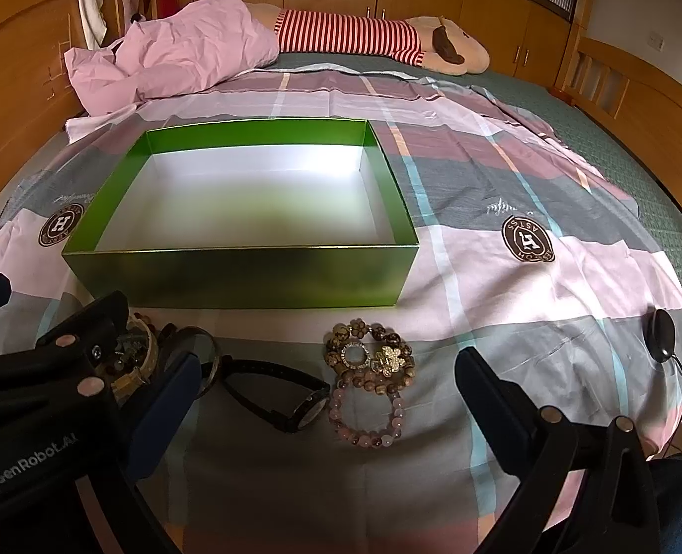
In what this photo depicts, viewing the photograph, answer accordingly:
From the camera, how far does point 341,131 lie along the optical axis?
1.057 feet

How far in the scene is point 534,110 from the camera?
0.720 metres

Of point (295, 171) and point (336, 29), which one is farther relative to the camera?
point (336, 29)

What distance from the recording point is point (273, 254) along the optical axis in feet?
0.609

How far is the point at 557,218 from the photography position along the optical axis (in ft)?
1.175

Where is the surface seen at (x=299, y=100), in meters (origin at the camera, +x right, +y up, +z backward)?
(-0.079, 0.344, -0.521)

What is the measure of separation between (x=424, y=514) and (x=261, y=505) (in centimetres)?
10.4

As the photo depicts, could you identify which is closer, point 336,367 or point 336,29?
point 336,367

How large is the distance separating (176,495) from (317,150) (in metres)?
0.363

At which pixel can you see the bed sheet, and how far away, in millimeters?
(508, 299), 261 millimeters

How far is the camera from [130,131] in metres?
0.409

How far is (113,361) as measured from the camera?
18.5cm

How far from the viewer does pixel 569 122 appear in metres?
0.748

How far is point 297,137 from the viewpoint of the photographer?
321mm

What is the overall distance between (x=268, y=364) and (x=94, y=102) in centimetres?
63.0

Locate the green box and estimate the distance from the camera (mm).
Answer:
[245, 274], 199 mm

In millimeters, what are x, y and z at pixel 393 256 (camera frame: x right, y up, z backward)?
(35, 14, -201)

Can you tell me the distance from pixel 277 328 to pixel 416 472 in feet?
0.483

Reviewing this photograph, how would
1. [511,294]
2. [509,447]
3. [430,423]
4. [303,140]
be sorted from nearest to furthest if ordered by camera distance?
1. [509,447]
2. [430,423]
3. [511,294]
4. [303,140]
